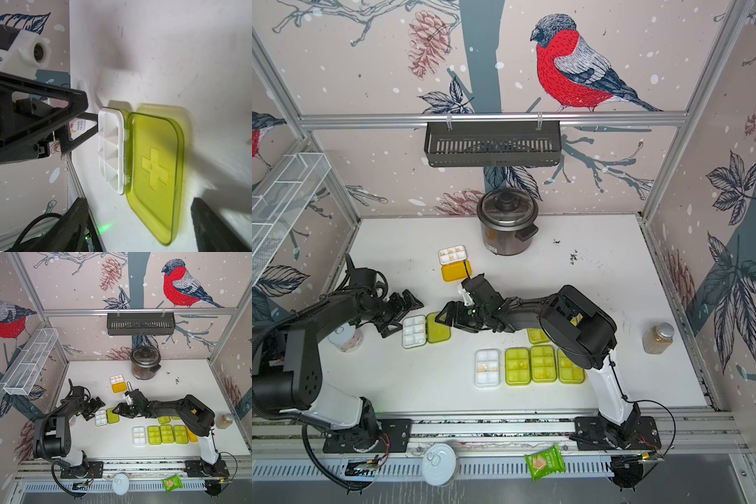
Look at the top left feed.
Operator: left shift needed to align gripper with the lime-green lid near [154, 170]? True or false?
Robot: False
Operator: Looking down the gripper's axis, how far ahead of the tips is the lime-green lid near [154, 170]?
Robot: Still 0.036 m.
